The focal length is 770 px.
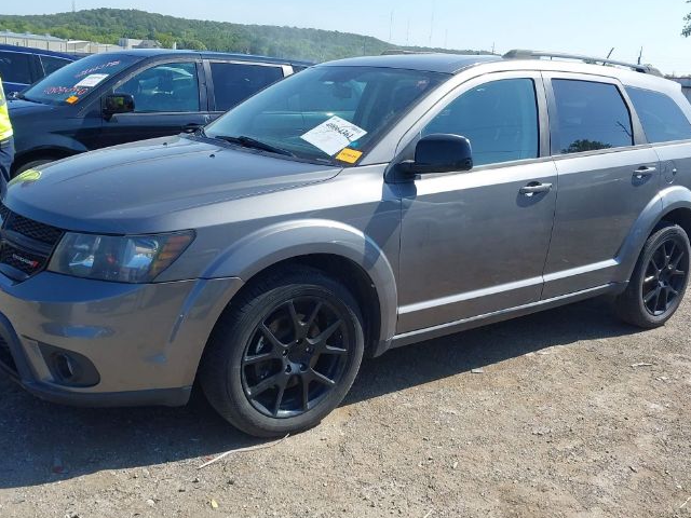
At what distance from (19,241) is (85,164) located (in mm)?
630

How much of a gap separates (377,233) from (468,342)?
1.64m

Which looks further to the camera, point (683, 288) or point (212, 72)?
point (212, 72)

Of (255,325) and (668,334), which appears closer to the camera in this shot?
(255,325)

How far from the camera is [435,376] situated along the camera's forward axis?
448cm

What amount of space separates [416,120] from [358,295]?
96 cm

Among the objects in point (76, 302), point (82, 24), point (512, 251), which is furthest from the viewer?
point (82, 24)

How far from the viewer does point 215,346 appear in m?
3.30

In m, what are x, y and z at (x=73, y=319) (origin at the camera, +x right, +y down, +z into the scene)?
(-1.08, 0.24, 3.07)

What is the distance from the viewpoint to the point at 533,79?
14.9 feet

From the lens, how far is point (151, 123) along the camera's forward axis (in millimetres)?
7096

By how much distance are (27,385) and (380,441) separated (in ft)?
5.24

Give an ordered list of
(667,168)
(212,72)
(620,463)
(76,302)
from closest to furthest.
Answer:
(76,302), (620,463), (667,168), (212,72)

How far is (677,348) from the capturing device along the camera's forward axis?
17.1 ft

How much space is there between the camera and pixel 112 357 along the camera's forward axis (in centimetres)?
312

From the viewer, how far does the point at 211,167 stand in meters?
3.70

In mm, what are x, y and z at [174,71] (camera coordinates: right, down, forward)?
(-1650, -1807, 7338)

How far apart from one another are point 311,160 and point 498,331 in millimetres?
2149

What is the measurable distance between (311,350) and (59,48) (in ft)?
121

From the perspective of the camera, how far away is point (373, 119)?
4015 mm

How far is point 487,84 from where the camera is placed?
429 centimetres

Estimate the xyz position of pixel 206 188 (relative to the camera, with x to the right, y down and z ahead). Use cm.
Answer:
(-62, -31, 339)

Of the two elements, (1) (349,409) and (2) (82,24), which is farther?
(2) (82,24)
